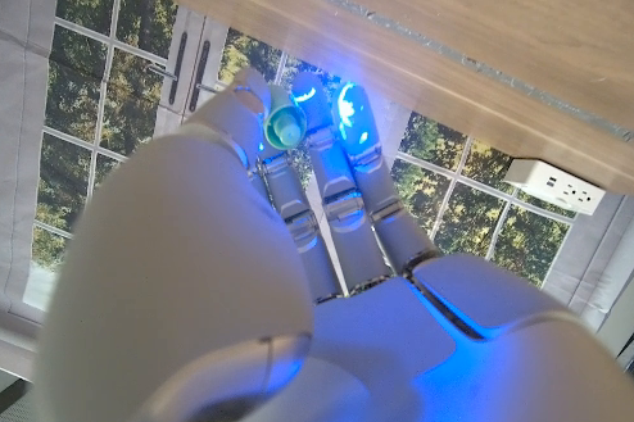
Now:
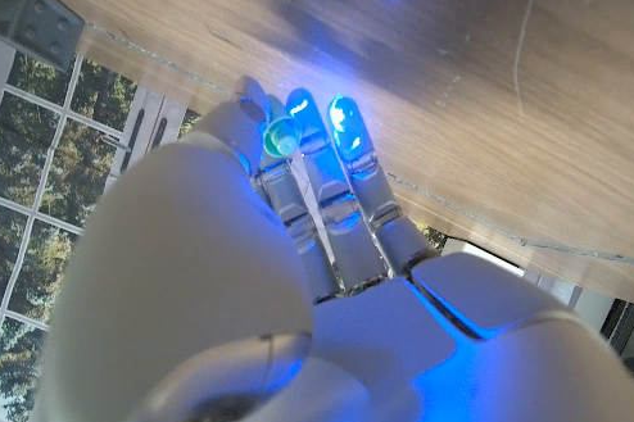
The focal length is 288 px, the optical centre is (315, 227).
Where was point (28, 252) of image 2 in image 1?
[96, 185]
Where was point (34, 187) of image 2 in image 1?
[93, 122]
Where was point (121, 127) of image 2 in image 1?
[166, 54]
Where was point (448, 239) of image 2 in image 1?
[514, 160]
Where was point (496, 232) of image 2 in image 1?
[589, 131]
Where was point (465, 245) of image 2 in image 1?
[536, 165]
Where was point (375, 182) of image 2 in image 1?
moved
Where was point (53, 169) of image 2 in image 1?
[107, 103]
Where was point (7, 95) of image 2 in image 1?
[57, 28]
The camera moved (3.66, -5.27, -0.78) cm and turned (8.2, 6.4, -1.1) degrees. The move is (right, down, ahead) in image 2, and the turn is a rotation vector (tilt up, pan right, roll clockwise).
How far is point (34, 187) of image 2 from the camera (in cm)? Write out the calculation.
Match in image 1: (93, 122)
Lens distortion: small, but non-square pixels can throw off triangulation
Depth ≈ 56.8 cm
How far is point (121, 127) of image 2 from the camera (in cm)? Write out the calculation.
Match in image 1: (166, 54)
Lens distortion: small, but non-square pixels can throw off triangulation
Depth ≈ 56.5 cm
